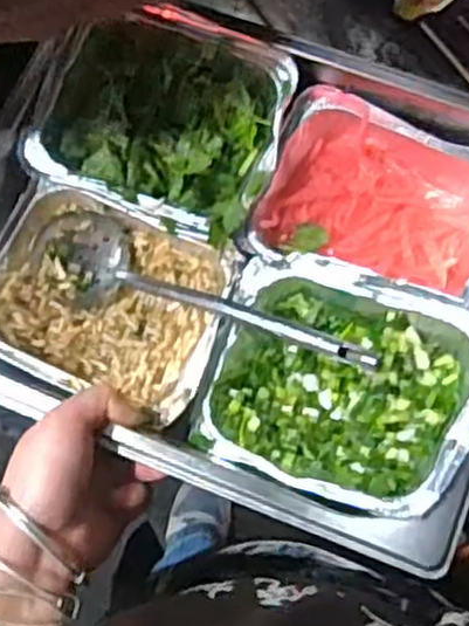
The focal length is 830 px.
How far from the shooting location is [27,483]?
0.400 metres

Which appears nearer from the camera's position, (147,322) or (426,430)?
(426,430)

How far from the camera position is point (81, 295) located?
505 mm

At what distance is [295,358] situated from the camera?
0.491 m

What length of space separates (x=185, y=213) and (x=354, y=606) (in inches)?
9.38

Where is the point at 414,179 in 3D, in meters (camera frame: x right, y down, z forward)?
(0.114, -0.084, 0.515)

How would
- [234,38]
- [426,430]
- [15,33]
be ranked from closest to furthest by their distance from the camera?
1. [15,33]
2. [426,430]
3. [234,38]

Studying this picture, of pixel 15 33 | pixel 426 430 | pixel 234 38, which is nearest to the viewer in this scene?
pixel 15 33

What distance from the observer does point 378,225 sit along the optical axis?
507 millimetres

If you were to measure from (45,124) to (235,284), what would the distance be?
0.150 meters

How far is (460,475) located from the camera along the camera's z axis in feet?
1.351

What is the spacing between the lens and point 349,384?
0.478 metres

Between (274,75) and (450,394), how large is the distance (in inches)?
8.44

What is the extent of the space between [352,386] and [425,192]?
0.443 ft

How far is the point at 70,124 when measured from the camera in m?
0.499

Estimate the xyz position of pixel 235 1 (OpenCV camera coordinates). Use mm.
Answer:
(1, -347, 908)

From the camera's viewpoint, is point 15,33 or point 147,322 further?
point 147,322

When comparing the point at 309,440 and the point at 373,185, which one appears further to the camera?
the point at 373,185

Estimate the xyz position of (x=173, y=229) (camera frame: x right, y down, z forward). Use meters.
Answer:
(-0.036, -0.049, 0.487)

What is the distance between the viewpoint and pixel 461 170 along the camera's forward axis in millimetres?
504

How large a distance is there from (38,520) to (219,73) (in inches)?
11.00

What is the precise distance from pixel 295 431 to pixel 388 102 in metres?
0.206

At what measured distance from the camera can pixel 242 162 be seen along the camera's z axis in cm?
51.0
